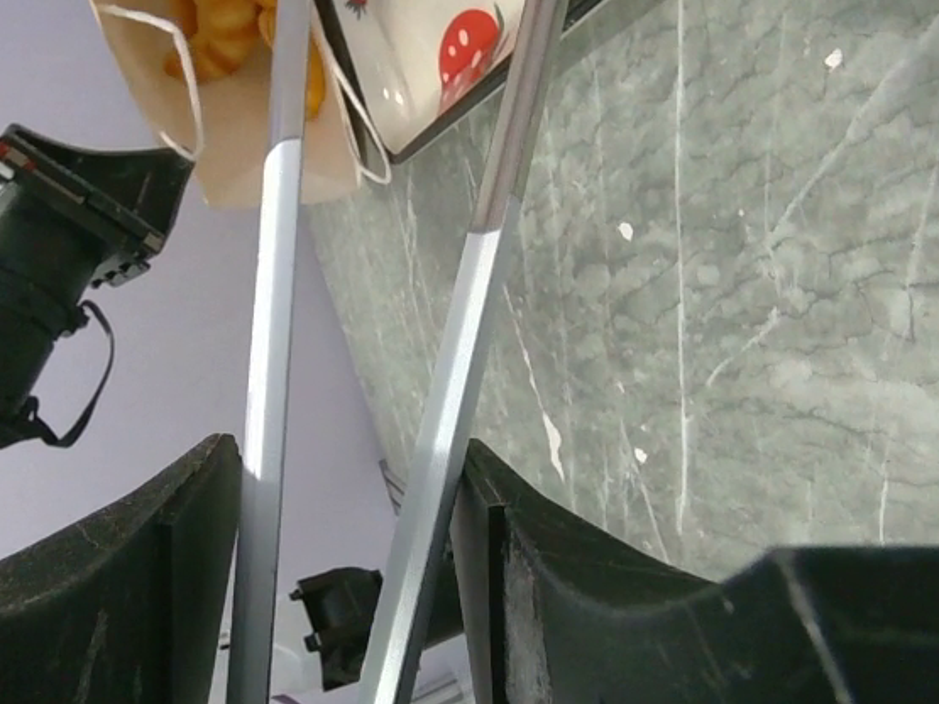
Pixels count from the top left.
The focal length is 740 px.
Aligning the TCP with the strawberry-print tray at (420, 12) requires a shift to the right.
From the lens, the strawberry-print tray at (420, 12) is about 34.4 centimeters away.
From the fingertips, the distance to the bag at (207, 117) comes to 38.6 centimeters.
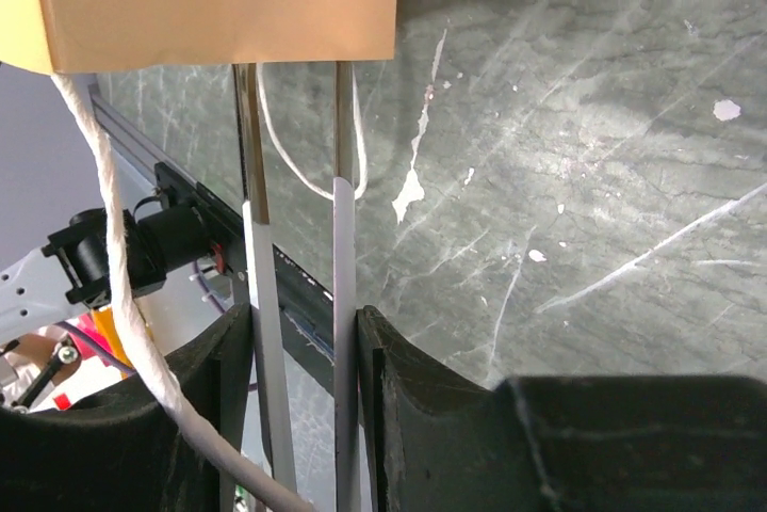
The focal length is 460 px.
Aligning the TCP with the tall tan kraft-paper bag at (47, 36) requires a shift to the left.
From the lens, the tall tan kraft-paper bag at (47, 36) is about 9.2 centimeters away.
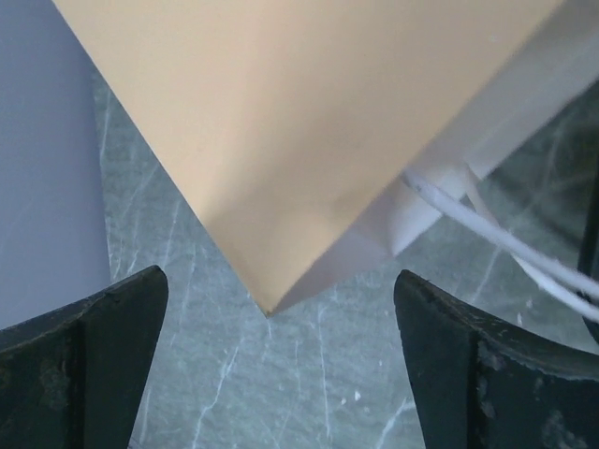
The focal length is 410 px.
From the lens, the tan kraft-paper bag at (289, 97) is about 11.7 centimeters away.
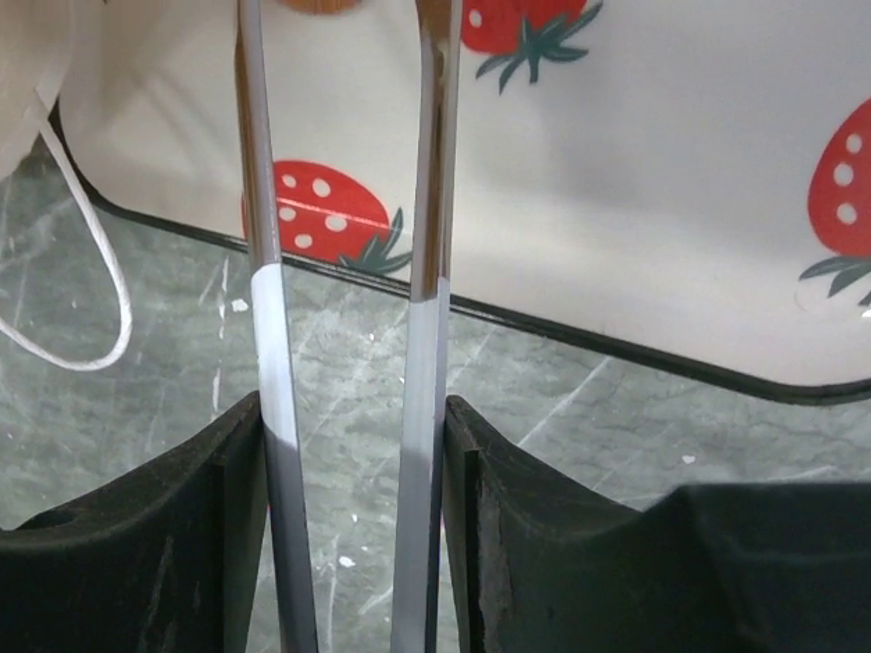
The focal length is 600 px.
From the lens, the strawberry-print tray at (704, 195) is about 19.9 centimeters away.
